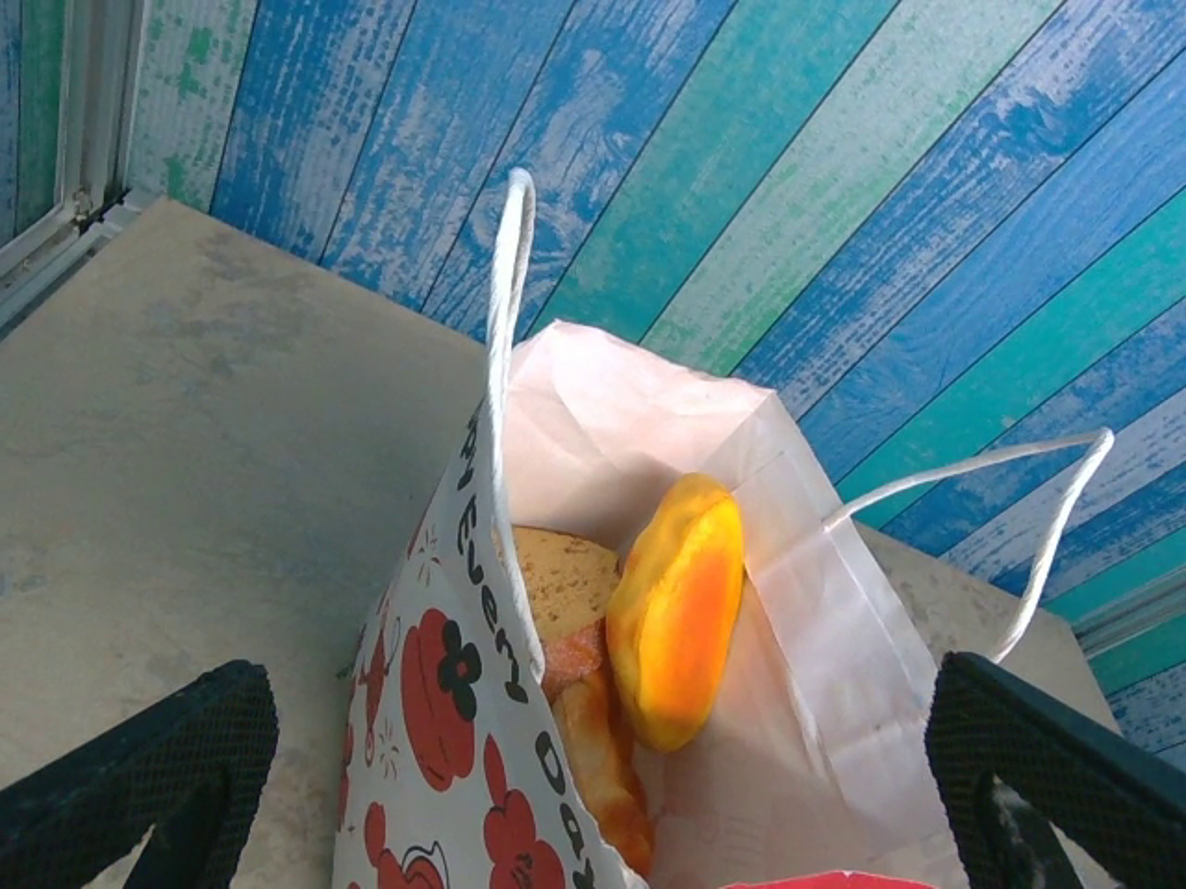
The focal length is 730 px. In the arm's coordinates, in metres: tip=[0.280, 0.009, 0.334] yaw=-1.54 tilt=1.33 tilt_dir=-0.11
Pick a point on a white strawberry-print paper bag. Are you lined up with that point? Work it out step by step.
White strawberry-print paper bag: at (447, 704)
Where the gripper would land, going straight down: below the image
Gap right in the image ≈ 0.021 m
Gap up in the image ≈ 0.064 m
Image right, in the arm's axes = (cos(yaw), sin(yaw)) = (cos(-1.54), sin(-1.54)) = (0.031, -1.000)
Image up, in the arm's axes = (-sin(yaw), cos(yaw)) = (1.000, 0.031)
Move = gap right × image right + gap up × image up = 0.021 × (0.031, -1.000) + 0.064 × (1.000, 0.031) = (0.065, -0.019) m
Goal = tip + move = (0.280, 0.009) + (0.065, -0.019) = (0.345, -0.010) m
Length of the move = √(0.065² + (-0.019)²) = 0.068 m
Lined up (within 0.02 m)? 0.068 ≥ 0.02, so no
